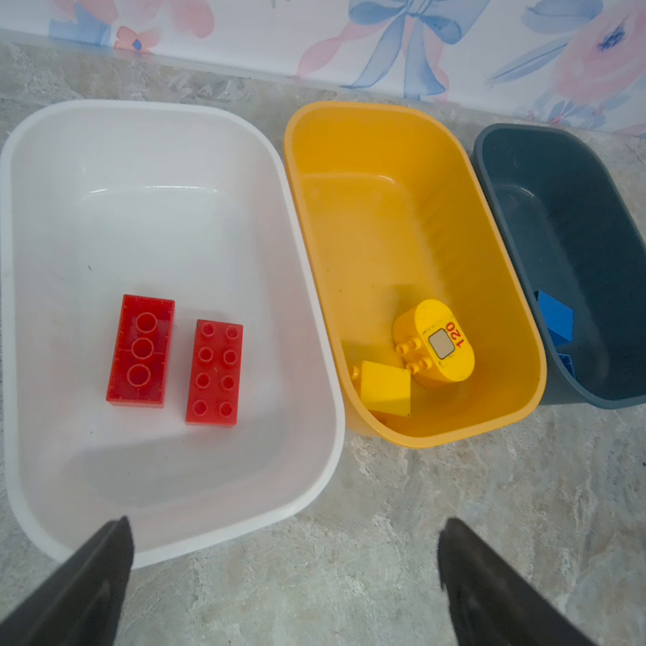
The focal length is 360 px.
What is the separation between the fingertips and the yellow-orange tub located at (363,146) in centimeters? Right now, the yellow-orange tub located at (363,146) is 31 centimetres from the gripper tips.
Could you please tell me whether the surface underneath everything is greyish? Yes, it is
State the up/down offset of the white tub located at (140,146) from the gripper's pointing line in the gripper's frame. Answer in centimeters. In the wrist camera image, the vertical offset of the white tub located at (140,146) from the gripper's pointing line is 8 centimetres up.
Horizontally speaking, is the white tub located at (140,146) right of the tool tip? No
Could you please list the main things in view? Three tubs, toy bricks, floral sheet, gripper fingers
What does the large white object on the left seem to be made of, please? Plastic
